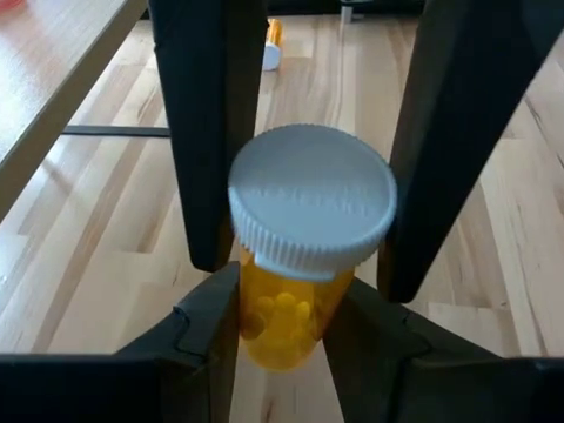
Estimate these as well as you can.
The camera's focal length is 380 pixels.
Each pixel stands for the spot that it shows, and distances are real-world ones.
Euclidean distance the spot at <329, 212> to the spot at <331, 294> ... 2cm
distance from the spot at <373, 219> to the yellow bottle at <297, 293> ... 2cm
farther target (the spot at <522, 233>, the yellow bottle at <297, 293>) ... The spot at <522, 233>
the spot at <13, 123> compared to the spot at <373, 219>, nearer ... The spot at <373, 219>
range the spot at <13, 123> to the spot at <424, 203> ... 13cm
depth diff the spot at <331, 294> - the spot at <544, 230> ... -17cm
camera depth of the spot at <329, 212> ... 6cm
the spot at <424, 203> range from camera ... 7cm
